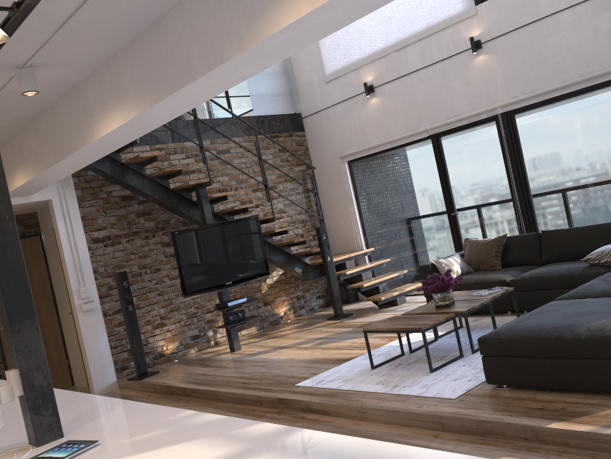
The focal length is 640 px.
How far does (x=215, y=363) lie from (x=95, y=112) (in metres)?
3.37

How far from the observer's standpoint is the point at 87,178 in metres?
7.43

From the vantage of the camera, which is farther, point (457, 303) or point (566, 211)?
point (566, 211)

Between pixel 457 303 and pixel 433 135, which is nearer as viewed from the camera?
pixel 457 303

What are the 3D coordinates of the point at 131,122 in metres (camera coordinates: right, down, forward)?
(-1.19, -0.73, 4.37)

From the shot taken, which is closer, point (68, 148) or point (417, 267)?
point (68, 148)

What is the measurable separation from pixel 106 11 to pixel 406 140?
533 centimetres

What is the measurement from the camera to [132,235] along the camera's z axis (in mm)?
7698

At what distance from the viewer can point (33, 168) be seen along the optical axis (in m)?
5.76

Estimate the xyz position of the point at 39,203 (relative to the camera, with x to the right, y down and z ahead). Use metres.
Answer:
(-3.02, -0.30, 7.28)

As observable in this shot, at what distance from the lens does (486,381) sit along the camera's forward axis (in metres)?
4.07

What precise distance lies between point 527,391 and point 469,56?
4.65 m

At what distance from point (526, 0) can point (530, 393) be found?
4.62m

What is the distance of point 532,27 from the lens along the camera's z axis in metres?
6.74

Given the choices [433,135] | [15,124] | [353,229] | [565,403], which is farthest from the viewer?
[353,229]

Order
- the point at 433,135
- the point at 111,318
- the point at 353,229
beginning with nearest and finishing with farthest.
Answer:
the point at 111,318 < the point at 433,135 < the point at 353,229

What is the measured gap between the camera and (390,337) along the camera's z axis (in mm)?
6345

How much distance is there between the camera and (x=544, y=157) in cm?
698

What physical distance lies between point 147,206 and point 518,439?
5611 millimetres

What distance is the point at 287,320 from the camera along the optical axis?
8.97m

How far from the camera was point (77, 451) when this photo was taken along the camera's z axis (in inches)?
84.6

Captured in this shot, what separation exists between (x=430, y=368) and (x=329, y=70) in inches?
217

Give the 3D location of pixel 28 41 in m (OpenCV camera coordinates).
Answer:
(-1.60, -1.08, 3.70)
